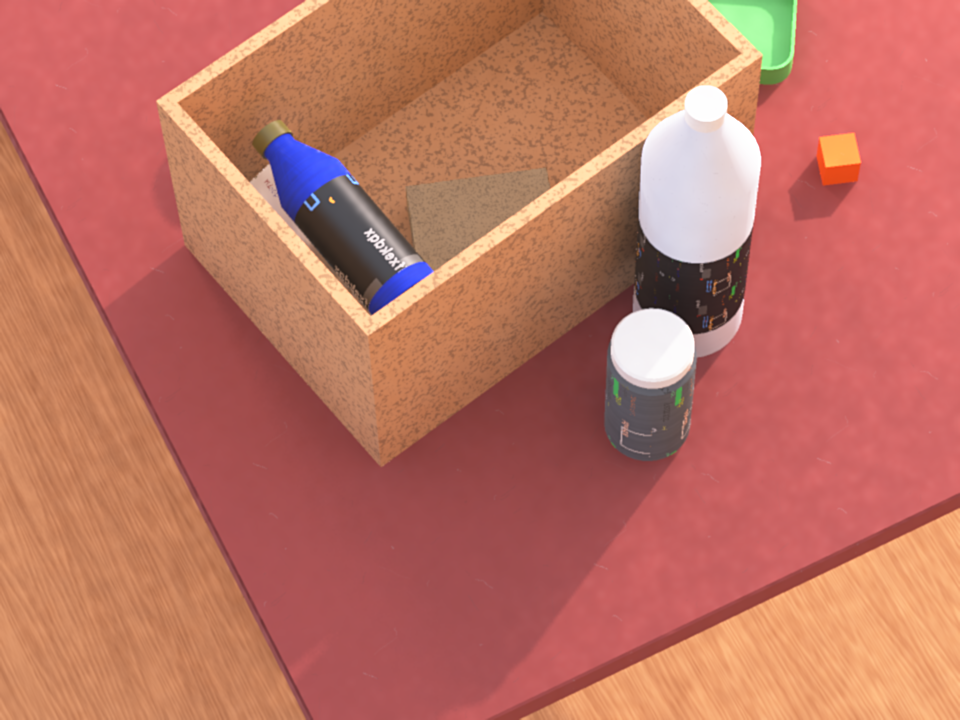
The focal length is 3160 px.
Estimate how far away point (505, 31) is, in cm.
265.8
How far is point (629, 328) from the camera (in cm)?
238.1
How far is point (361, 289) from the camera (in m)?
2.390
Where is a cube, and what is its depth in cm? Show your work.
Location: (838, 159)
Edge pixels: (835, 135), (841, 182)
Span in the image = √((841 − 835)² + (182 − 135)²) = 47 px
Physical span ≈ 3.9 cm
Distance = focal length × physical span ÷ span in the image = 3160 × 3.9 ÷ 47 = 262.2 cm
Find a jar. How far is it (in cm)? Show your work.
Location: (649, 384)
Edge pixels: (606, 382), (693, 387)
Span in the image = √((693 − 606)² + (387 − 382)²) = 87 px
Physical span ≈ 6.7 cm
Distance = focal length × physical span ÷ span in the image = 3160 × 6.7 ÷ 87 = 243.4 cm
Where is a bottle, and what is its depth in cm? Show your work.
Location: (697, 218)
Edge pixels: (638, 213), (752, 227)
Span in the image = √((752 − 638)² + (227 − 213)²) = 115 px
Physical span ≈ 8.6 cm
Distance = focal length × physical span ÷ span in the image = 3160 × 8.6 ÷ 115 = 236.3 cm
